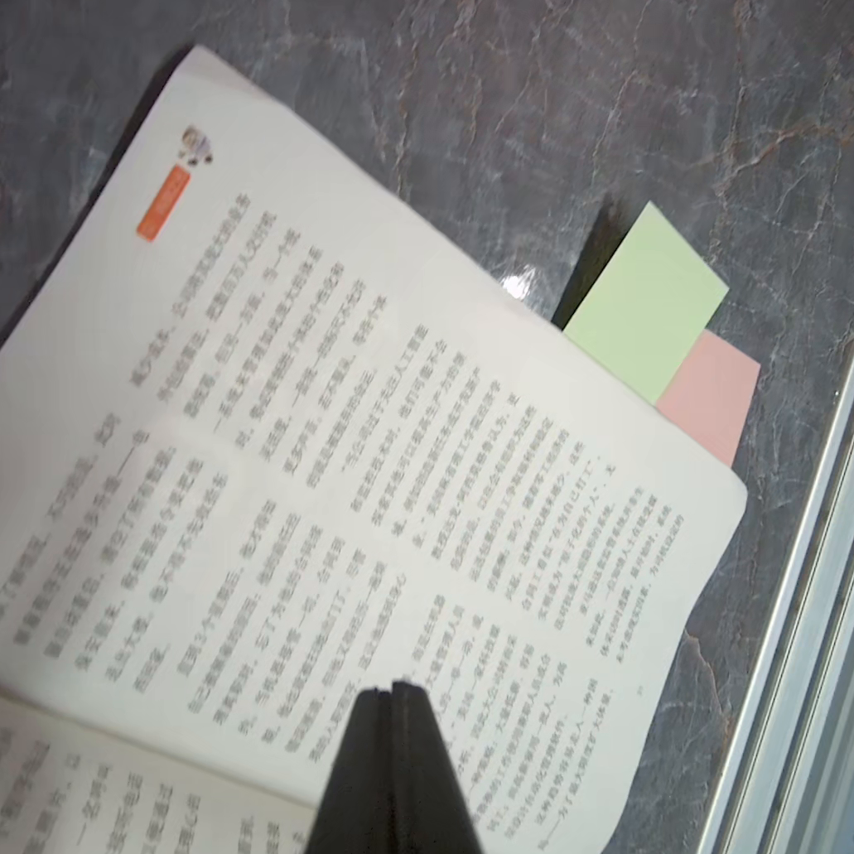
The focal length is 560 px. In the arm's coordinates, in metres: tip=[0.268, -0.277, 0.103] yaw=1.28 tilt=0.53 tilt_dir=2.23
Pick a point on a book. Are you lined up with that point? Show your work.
Book: at (284, 479)
Where the gripper would land: (304, 554)
Offset right in the image: about -0.006 m
Offset up in the image: about 0.023 m
Image right, in the arm's axes = (cos(yaw), sin(yaw)) = (cos(1.28), sin(1.28)) = (0.287, 0.958)
Image up, in the arm's axes = (-sin(yaw), cos(yaw)) = (-0.958, 0.287)
Move = offset right * image right + offset up * image up = -0.006 * (0.287, 0.958) + 0.023 * (-0.958, 0.287) = (-0.024, 0.001) m
Goal = tip + move = (0.268, -0.277) + (-0.024, 0.001) = (0.244, -0.276) m
Length of the move = sqrt((-0.024)^2 + 0.001^2) = 0.024 m
Lined up (within 0.02 m)? 0.024 >= 0.02, so no
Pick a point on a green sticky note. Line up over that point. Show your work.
Green sticky note: at (648, 306)
Where the gripper would land: (304, 554)
Offset right in the image: about 0.132 m
Offset up in the image: about 0.077 m
Image right, in the arm's axes = (cos(yaw), sin(yaw)) = (cos(1.28), sin(1.28)) = (0.287, 0.958)
Image up, in the arm's axes = (-sin(yaw), cos(yaw)) = (-0.958, 0.287)
Move = offset right * image right + offset up * image up = 0.132 * (0.287, 0.958) + 0.077 * (-0.958, 0.287) = (-0.036, 0.149) m
Goal = tip + move = (0.268, -0.277) + (-0.036, 0.149) = (0.232, -0.128) m
Length of the move = sqrt((-0.036)^2 + 0.149^2) = 0.153 m
Already lined up (within 0.02 m)? 0.153 >= 0.02, so no
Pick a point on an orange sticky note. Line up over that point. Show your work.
Orange sticky note: at (704, 403)
Where the gripper would land: (304, 554)
Offset right in the image: about 0.171 m
Offset up in the image: about 0.041 m
Image right, in the arm's axes = (cos(yaw), sin(yaw)) = (cos(1.28), sin(1.28)) = (0.287, 0.958)
Image up, in the arm's axes = (-sin(yaw), cos(yaw)) = (-0.958, 0.287)
Move = offset right * image right + offset up * image up = 0.171 * (0.287, 0.958) + 0.041 * (-0.958, 0.287) = (0.010, 0.176) m
Goal = tip + move = (0.268, -0.277) + (0.010, 0.176) = (0.278, -0.101) m
Length of the move = sqrt(0.010^2 + 0.176^2) = 0.176 m
Already lined up (within 0.02 m)? 0.176 >= 0.02, so no
